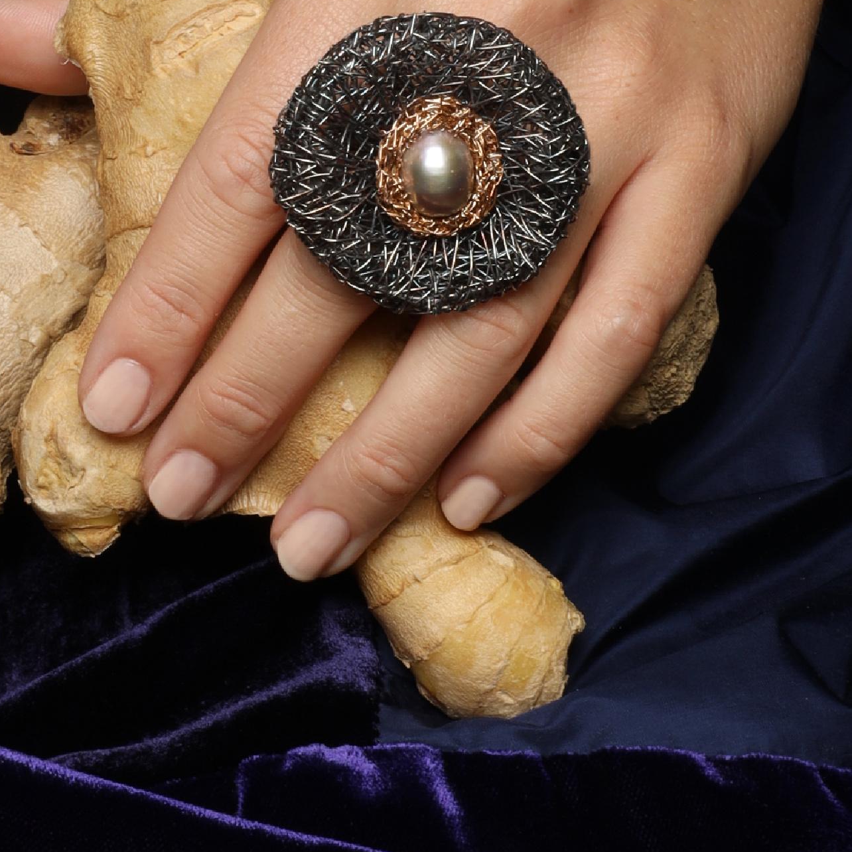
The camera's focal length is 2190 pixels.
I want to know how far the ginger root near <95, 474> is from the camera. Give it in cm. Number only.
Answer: 39.0
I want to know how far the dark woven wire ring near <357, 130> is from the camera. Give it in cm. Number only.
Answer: 35.3
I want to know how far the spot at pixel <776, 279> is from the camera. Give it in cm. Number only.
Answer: 44.7
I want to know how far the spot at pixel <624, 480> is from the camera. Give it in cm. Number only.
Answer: 43.6
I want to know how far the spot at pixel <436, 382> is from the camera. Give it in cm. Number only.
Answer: 37.3
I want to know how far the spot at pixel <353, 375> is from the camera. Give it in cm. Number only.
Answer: 39.2
